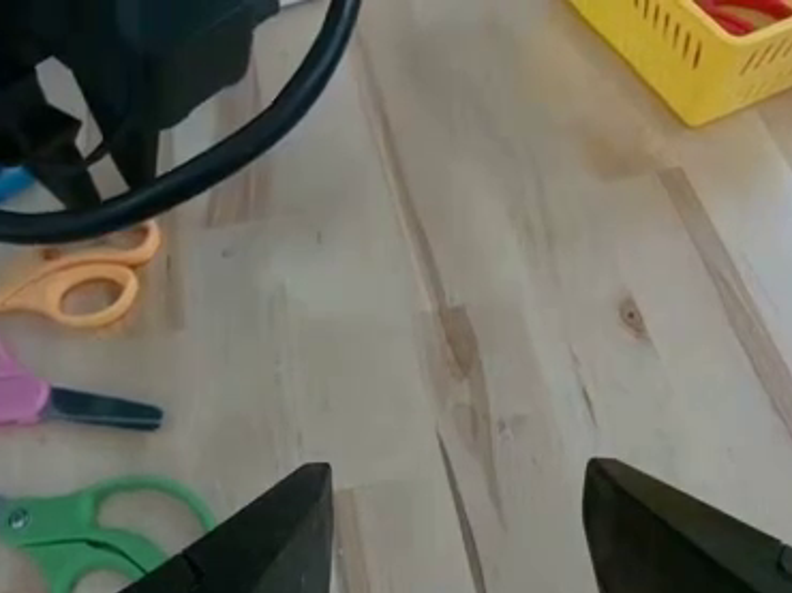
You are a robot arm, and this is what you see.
[INFO] closest to end effector among the green scissors located at (x=41, y=525) and the yellow basket located at (x=713, y=71): green scissors
